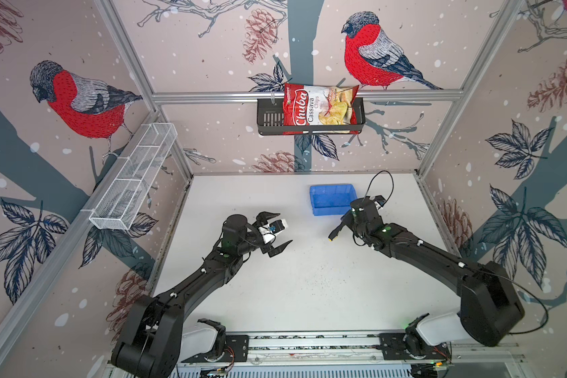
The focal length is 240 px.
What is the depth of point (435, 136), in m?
1.102
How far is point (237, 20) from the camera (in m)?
0.786
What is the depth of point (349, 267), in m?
0.916
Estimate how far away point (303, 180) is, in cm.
125.8
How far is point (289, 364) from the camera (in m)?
0.725
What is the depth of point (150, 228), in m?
0.969
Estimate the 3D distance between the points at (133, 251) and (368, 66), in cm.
107.6
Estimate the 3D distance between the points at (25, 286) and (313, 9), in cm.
103.2
